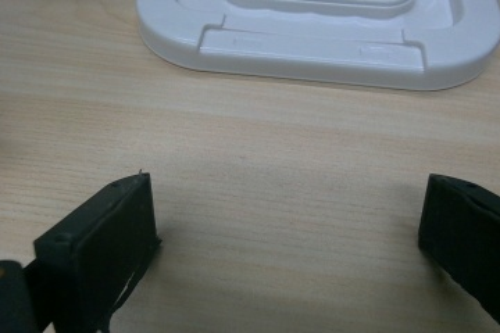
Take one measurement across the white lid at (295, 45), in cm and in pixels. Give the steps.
Real size ≈ 14.8 cm
Edge pixels: (147, 45), (497, 45)
Apparent size = 497 − 147 = 350 px
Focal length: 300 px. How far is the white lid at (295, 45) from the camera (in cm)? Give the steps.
Distance = focal length × real size ÷ apparent size = 300 × 14.8 ÷ 350 = 12.7 cm
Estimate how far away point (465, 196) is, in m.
0.07
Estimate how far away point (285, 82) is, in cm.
13.0
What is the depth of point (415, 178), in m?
0.11
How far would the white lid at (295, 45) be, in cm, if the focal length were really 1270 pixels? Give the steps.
Distance = focal length × real size ÷ apparent size = 1270 × 14.8 ÷ 350 = 53.7 cm
